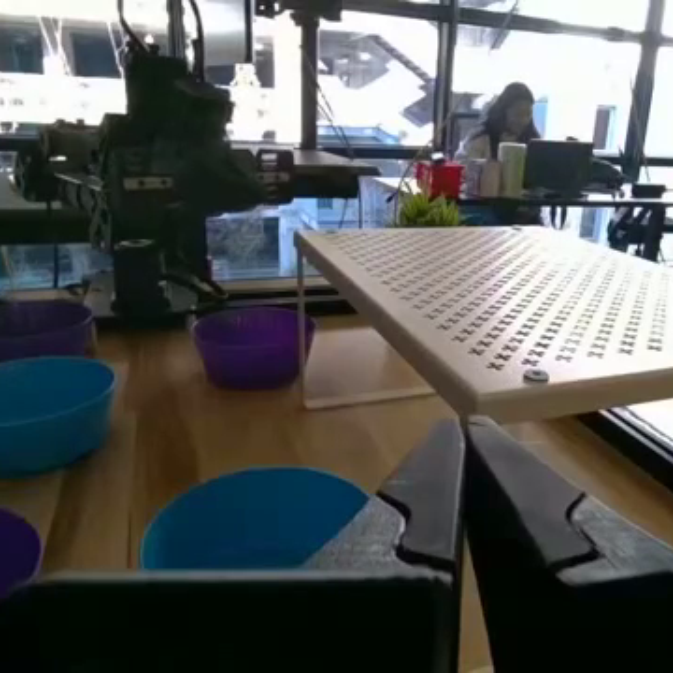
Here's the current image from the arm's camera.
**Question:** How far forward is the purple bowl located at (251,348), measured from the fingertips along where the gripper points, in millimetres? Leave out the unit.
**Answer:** 401

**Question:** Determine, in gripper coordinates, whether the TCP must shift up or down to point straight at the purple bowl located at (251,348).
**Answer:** down

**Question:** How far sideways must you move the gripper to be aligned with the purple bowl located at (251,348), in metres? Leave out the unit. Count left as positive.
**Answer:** +0.151

